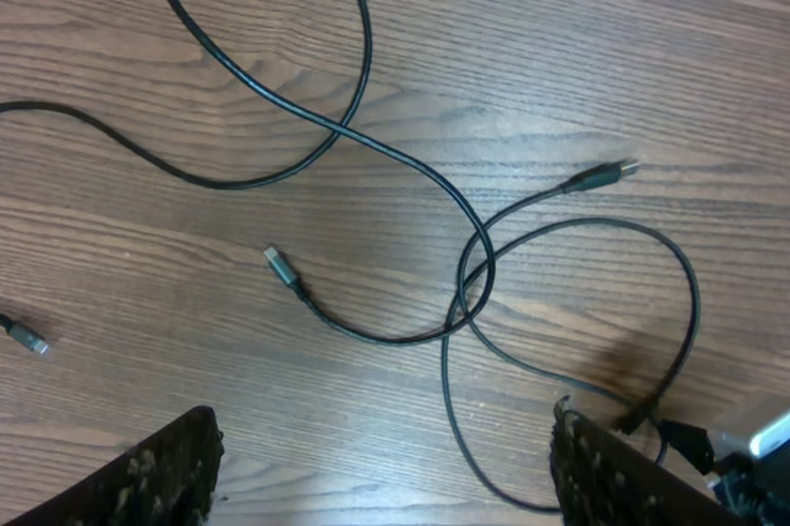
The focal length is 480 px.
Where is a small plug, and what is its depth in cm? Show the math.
Location: (28, 338)
Edges: (11, 326), (46, 351)
Span in pixels = √((46 - 11)² + (351 - 326)²) = 43 px
Physical span ≈ 2.9 cm
Depth = focal length · physical span / span in pixels = 480 · 2.9 / 43 = 32.4 cm
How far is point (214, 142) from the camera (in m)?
0.315
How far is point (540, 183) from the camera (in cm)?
31.8
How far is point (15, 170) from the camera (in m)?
0.319
